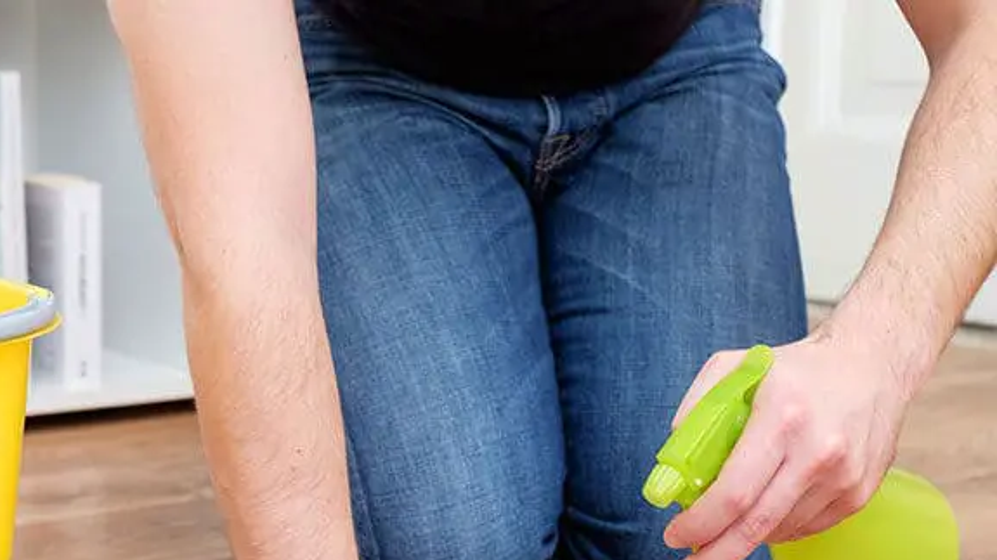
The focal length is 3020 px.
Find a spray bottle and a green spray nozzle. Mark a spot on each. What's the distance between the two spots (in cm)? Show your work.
Spray bottle: pixel (843, 557), depth ~ 179.0 cm
Green spray nozzle: pixel (706, 436), depth ~ 157.4 cm
Difference across the image ~ 12.9 cm
Depth difference = 179.0 - 157.4 = 21.6 cm
Total distance = sqrt(difference across the image**2 + depth difference**2) = sqrt(12.9**2 + 21.6**2) = 25.2 cm
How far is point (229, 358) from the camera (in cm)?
169.2
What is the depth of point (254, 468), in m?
1.703
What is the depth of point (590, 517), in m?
2.133
